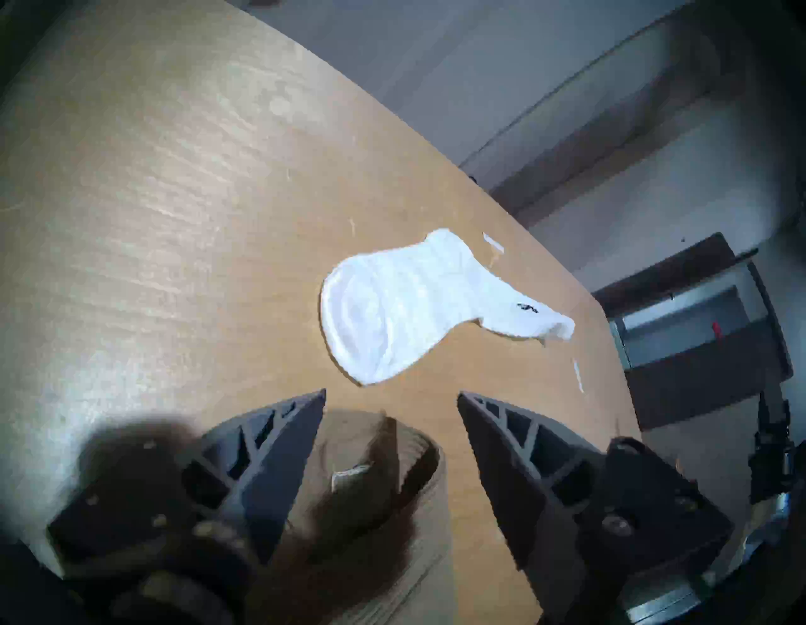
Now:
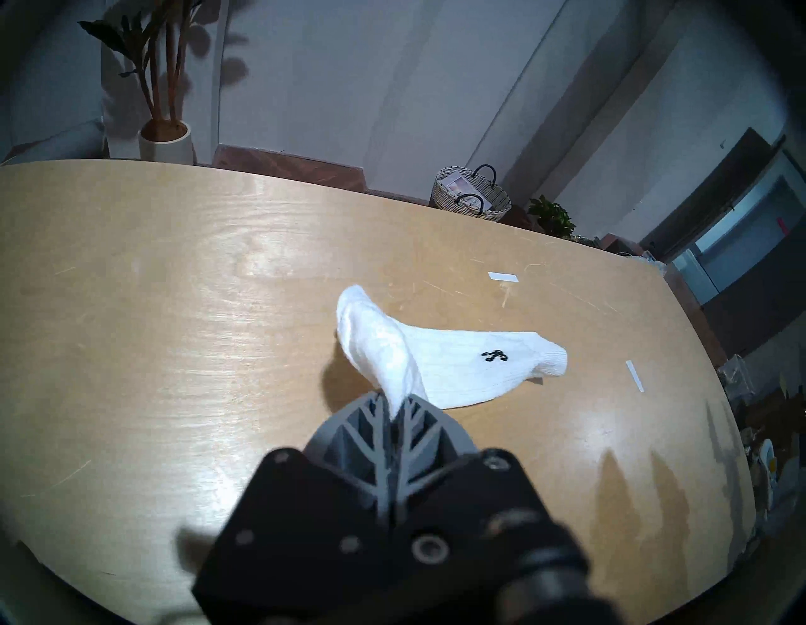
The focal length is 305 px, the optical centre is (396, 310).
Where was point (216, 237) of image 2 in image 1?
[249, 68]
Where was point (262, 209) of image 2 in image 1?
[298, 70]
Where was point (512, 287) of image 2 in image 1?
[499, 254]
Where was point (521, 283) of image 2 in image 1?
[506, 256]
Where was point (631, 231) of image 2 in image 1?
hidden
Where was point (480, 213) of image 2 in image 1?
hidden
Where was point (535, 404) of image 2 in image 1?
[504, 355]
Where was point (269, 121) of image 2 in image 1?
hidden
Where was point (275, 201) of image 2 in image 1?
[312, 72]
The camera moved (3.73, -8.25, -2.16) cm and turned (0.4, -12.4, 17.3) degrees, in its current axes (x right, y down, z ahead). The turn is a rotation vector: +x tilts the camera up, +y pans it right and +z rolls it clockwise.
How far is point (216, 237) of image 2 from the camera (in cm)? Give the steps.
Same point in image 1: (249, 68)
Lens distortion: too large to triangulate
Depth by eye ≈ 24.2 cm
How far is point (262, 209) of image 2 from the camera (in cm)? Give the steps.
Same point in image 1: (298, 70)
Lens distortion: too large to triangulate
Depth by eye ≈ 27.7 cm
